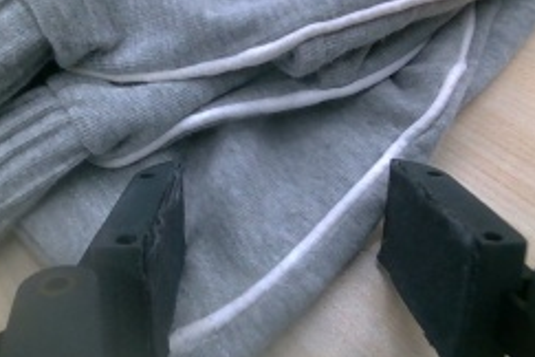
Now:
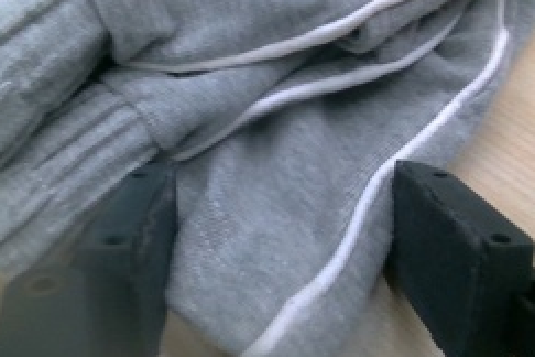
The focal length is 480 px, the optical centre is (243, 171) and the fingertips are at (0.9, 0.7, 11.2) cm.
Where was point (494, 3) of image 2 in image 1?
[460, 35]
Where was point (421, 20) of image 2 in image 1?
[371, 49]
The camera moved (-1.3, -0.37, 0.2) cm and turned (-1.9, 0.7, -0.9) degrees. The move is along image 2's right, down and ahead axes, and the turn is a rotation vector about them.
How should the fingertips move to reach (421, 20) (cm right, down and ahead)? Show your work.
In image 1: (371, 49)
Lens distortion: small
Corrected for the turn = (371, 49) rotated by (1.9, -0.7, 0.9) degrees = (368, 34)
Shift in x = 368 - 421 = -53 px
Pixels from centre = 368 - 243 = 125 px
Depth = (focal length * move right - pixels from centre * move ahead) / shift = (480 * (-1.3) - 125 * 0.2) / (-53) = (-624 - 25) / (-53) = -649 / (-53) = 12.2 cm
Right of the camera = (x - centre x) * depth / focal length = (421 - 243) * 12.2 / 480 = 4.5 cm
Down from the camera = (y - centre y) * depth / focal length = (20 - 171) * 12.2 / 480 = -3.8 cm
From the fingertips = (right, down, depth) - fingertips = (4.5, -3.8, 12.2) - (0.9, 0.7, 11.2) = (3.6, -4.5, 1.0) cm
If I closed now, would that point be between the fingertips? no
